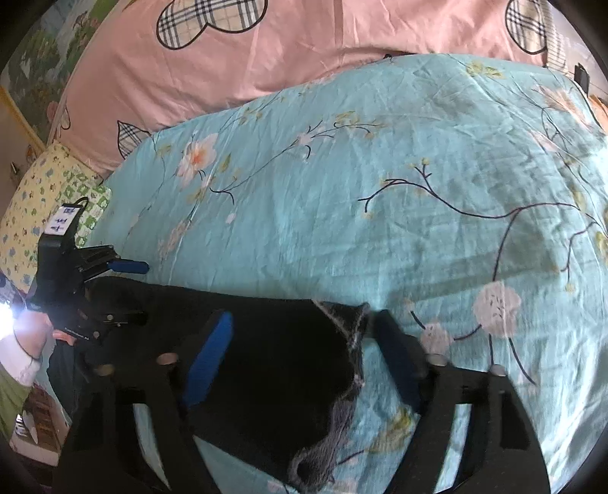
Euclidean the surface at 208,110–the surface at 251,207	325 millimetres
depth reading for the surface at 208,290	177 millimetres
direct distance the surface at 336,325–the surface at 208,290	118 millimetres
